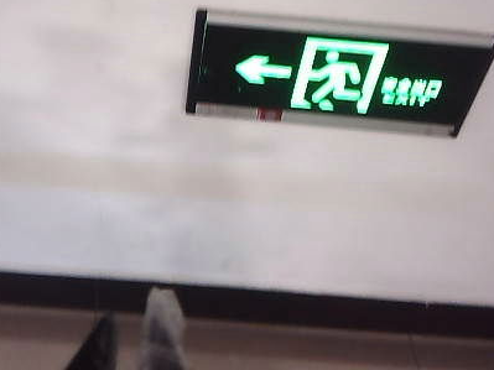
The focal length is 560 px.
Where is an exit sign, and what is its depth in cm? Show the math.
Position in the image: (261, 68)
Endpoints: (192, 61), (480, 85)
Size in pixels = √((480 − 192)² + (85 − 61)²) = 289 px
True size ≈ 37.4 cm
Depth = focal length × true size / size in pixels = 560 × 37.4 / 289 = 72.5 cm
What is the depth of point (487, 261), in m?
0.938
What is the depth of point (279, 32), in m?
0.700
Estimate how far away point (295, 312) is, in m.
1.022
